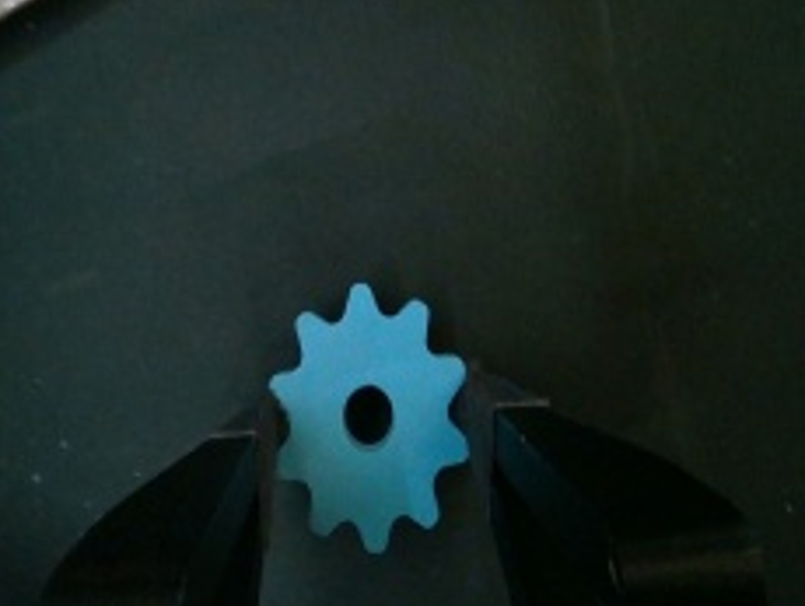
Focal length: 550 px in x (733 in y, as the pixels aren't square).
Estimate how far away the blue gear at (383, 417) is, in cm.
13.6
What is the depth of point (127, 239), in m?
0.156
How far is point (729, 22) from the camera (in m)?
0.142
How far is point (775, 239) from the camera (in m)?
0.146
